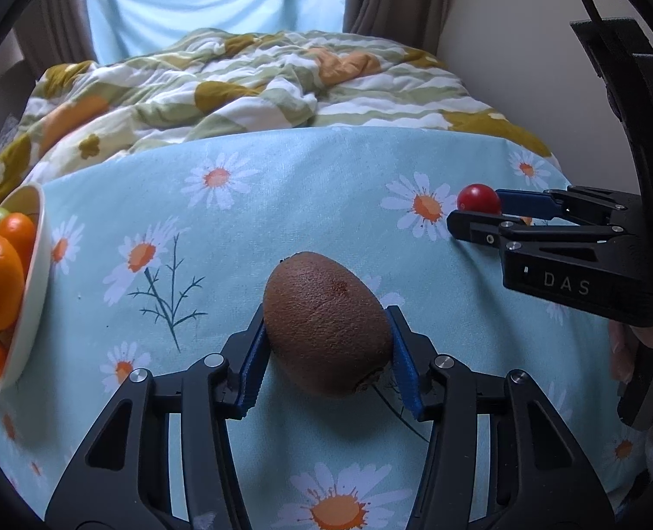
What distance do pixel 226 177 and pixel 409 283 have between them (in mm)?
139

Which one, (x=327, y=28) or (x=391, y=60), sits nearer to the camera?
(x=391, y=60)

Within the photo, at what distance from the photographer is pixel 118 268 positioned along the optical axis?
0.438 feet

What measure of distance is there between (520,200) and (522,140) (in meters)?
0.34

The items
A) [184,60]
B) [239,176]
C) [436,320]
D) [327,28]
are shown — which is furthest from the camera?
[327,28]

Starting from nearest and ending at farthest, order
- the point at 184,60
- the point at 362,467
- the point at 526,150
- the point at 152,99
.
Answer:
the point at 362,467 → the point at 526,150 → the point at 152,99 → the point at 184,60

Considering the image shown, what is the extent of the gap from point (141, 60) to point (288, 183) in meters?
0.83

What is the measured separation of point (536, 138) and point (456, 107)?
0.721 feet

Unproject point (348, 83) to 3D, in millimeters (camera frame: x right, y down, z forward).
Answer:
(57, -474, 580)

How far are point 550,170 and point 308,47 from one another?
30.34 inches

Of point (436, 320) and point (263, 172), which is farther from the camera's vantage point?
point (263, 172)

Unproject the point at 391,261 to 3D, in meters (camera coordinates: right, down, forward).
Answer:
(0.037, -0.002, 0.150)

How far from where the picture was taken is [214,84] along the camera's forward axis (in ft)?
1.49

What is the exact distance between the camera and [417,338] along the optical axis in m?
0.09

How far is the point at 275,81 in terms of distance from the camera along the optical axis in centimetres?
46.0

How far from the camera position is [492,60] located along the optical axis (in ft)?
1.89

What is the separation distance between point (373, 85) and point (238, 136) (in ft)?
1.88

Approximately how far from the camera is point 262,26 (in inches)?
33.86

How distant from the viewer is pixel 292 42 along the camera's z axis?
66.0 centimetres

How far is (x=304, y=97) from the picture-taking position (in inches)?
19.21

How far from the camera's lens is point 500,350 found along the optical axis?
0.13 metres

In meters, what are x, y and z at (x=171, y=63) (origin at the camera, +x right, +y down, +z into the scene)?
(-0.504, -0.624, 0.552)

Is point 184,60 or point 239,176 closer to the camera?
point 239,176
